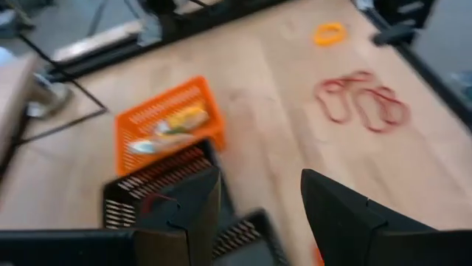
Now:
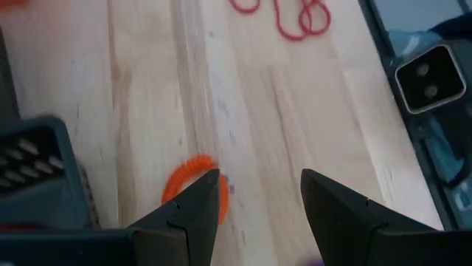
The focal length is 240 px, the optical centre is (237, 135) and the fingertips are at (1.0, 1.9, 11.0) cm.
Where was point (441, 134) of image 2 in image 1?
out of view
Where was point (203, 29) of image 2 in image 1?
[316, 140]
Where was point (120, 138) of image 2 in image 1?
[281, 215]
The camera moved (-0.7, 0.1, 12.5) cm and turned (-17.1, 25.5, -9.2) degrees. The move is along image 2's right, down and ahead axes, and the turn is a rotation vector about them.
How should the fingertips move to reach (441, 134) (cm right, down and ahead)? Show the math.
Same point in image 1: out of view, so can't triangulate
Estimated depth ≈ 18.8 cm
Right of the camera ≈ 16.2 cm
Down from the camera ≈ 0.0 cm
Offset = (right, down, depth) - fingertips = (16.2, 0.0, 18.8) - (1.0, 1.9, 11.0) = (15.2, -1.9, 7.8) cm
Would closing now pinch that exact spot? no
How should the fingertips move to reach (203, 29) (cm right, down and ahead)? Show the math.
Same point in image 1: (316, 140)
Lens distortion: small
Corrected for the turn = (316, 140) rotated by (17.1, -25.5, 9.2) degrees = (211, 71)
Disparity in y = 71 - 29 = 42 px
Pixels from centre = 71 - 135 = -64 px
Depth = (focal length * move down - pixels from centre * move ahead) / disparity = (240 * 0.1 - (-64) * 12.5) / 42 = (24 - (-800)) / 42 = 824 / 42 = 19.6 cm
Right of the camera = (x - centre x) * depth / focal length = (203 - 237) * 19.6 / 240 = -2.8 cm
Down from the camera = (y - centre y) * depth / focal length = (29 - 135) * 19.6 / 240 = -8.7 cm
Offset = (right, down, depth) - fingertips = (-2.8, -8.7, 19.6) - (1.0, 1.9, 11.0) = (-3.8, -10.6, 8.6) cm
Would closing now pinch that exact spot? no
